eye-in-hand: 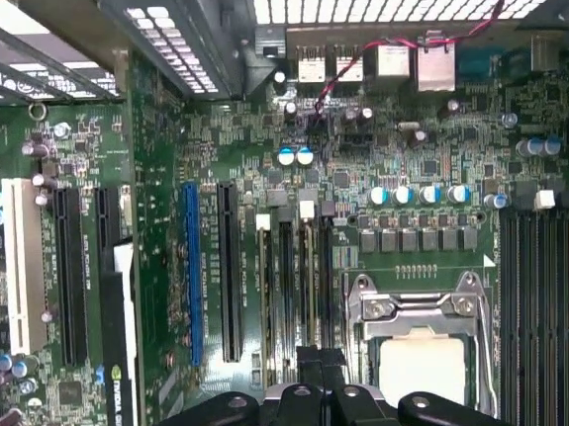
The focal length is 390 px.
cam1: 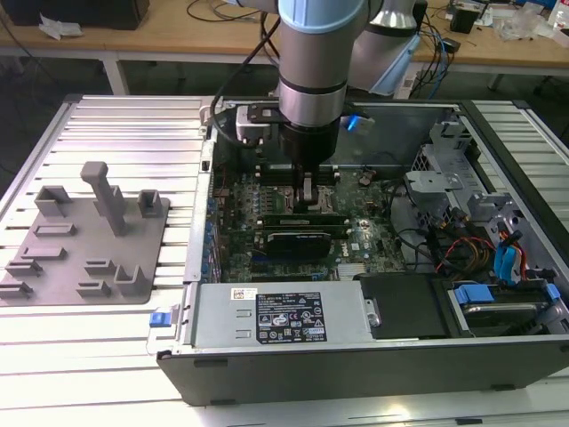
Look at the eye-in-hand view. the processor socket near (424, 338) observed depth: 20 centimetres
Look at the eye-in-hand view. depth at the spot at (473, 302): 20 centimetres
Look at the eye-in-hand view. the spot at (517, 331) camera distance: 20 centimetres
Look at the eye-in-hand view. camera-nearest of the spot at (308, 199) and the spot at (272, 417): the spot at (272, 417)
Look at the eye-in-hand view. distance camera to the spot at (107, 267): 14 centimetres
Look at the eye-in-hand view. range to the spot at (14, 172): 20 centimetres
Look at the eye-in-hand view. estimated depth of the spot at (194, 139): 20 centimetres
